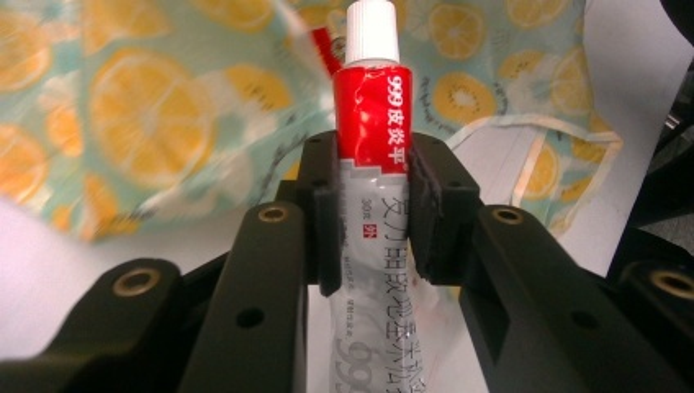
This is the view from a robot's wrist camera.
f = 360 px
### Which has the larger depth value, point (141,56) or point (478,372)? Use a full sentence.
Comparing point (141,56) with point (478,372), the object at greater depth is point (478,372).

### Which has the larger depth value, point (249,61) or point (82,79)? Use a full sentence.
Comparing point (249,61) with point (82,79), the object at greater depth is point (249,61).

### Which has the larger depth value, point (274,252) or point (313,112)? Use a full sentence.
Comparing point (274,252) with point (313,112), the object at greater depth is point (313,112).

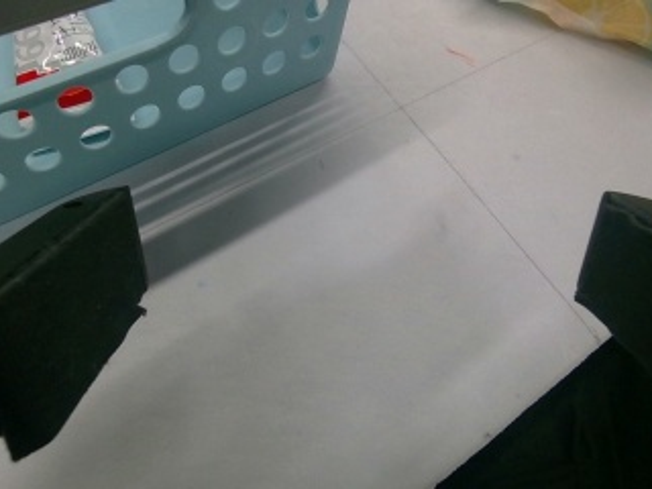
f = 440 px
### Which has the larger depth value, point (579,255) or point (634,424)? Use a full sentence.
Comparing point (579,255) with point (634,424), the object at greater depth is point (579,255).

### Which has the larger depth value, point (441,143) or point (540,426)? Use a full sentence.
Comparing point (441,143) with point (540,426), the object at greater depth is point (441,143).

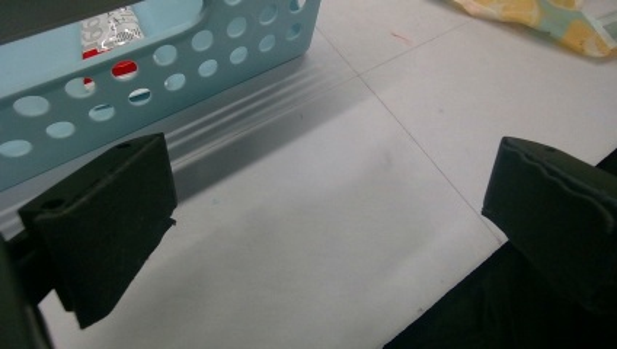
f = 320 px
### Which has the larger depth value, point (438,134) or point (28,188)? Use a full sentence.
Comparing point (438,134) with point (28,188), the object at greater depth is point (438,134).

